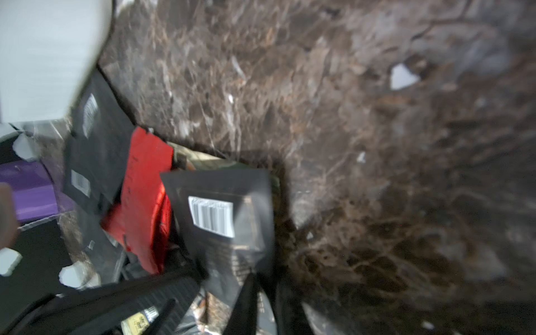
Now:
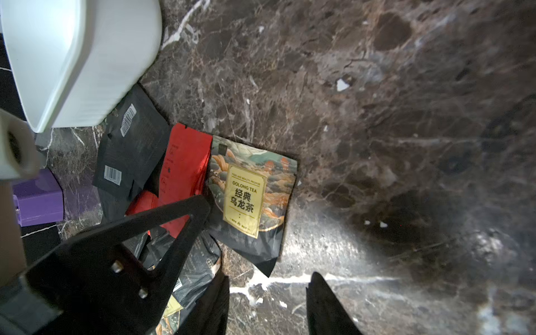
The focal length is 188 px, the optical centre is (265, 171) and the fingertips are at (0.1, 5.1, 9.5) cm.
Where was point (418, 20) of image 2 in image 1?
out of view
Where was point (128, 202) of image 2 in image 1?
[99, 217]
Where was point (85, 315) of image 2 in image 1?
out of view
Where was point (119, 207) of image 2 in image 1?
[92, 221]
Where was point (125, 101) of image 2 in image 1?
[85, 90]
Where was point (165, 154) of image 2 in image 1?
[126, 168]
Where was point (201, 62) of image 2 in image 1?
[164, 34]
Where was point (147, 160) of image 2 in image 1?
[113, 170]
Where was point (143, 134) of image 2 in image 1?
[106, 136]
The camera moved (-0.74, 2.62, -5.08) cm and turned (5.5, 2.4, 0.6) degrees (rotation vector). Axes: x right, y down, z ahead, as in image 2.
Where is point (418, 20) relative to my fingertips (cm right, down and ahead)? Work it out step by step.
In image 1: out of view, so can't triangulate
Estimated depth ≈ 8.8 cm
Right of the camera ≈ 7.2 cm
Down from the camera ≈ -6.6 cm
Offset = (right, down, depth) − fingertips = (7.2, -6.6, 8.8) − (0.1, 5.1, 9.5) = (7.1, -11.7, -0.7) cm
Between the fingers? no
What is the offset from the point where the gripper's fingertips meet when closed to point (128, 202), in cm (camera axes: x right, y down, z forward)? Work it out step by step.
In image 1: (99, 217)
Lens distortion: small
With the camera's turn undone = (99, 217) rotated by (-5.5, -2.4, -0.6) degrees = (80, 241)
Shift in x = 80 − 128 = -48 px
Pixels from centre = 80 − 265 = -185 px
Depth = (focal length × move right − pixels from centre × move ahead) / shift = (188 × (-0.74) − (-185) × (-5.08)) / (-48) = (-139.12 − 939.8) / (-48) = -1078.92 / (-48) = 22.5 cm
Right of the camera ≈ -16.4 cm
Down from the camera ≈ 3.5 cm
Offset = (right, down, depth) − fingertips = (-16.4, 3.5, 22.5) − (0.1, 5.1, 9.5) = (-16.5, -1.6, 13.0) cm
Between the fingers? no
